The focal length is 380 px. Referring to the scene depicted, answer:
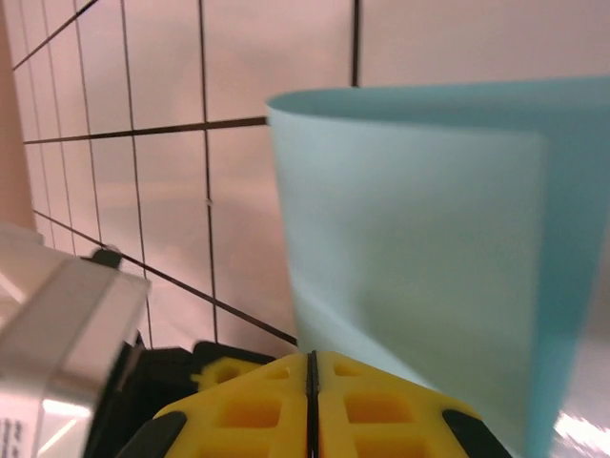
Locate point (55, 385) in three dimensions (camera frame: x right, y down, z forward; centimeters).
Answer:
(-5.2, 3.2, 7.7)

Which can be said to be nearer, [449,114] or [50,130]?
[449,114]

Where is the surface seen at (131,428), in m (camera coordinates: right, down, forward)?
(-0.061, 0.069, 0.131)

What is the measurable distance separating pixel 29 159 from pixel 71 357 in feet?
1.96

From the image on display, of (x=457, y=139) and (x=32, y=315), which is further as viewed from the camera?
(x=457, y=139)

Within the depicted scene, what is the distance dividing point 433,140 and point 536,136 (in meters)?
0.03

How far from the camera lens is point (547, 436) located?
0.342 ft

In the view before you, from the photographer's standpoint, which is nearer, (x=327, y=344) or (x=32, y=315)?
(x=32, y=315)

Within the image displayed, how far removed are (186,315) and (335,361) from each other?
0.19 m

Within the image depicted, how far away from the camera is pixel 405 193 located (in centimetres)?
12.8

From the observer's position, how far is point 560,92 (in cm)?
9.1

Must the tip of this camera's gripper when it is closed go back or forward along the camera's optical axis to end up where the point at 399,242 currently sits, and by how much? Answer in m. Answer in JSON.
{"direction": "forward", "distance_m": 0.039}

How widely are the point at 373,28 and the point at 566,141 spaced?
7.0 cm

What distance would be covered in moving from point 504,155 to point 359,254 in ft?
0.20

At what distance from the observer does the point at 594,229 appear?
90 mm

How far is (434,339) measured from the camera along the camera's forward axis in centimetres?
12.6

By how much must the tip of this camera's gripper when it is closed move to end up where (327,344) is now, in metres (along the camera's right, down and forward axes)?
(0.008, 0.013, 0.068)

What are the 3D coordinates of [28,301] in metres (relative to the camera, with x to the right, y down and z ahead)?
(-0.063, 0.016, 0.085)

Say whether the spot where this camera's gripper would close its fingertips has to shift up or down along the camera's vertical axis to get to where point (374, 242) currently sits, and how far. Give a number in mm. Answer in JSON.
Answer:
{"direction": "up", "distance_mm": 31}

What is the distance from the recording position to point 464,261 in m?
0.12

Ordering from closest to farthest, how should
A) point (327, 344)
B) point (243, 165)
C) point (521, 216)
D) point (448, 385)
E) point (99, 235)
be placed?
1. point (521, 216)
2. point (448, 385)
3. point (327, 344)
4. point (243, 165)
5. point (99, 235)

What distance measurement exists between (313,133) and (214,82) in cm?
7.2

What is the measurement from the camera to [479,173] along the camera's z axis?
0.11 metres

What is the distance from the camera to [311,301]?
0.541 feet

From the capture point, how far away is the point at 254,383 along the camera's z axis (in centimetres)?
7.3

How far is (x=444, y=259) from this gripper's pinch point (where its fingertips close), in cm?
5.8

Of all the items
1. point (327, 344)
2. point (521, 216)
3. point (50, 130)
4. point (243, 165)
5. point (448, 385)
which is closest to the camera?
point (521, 216)
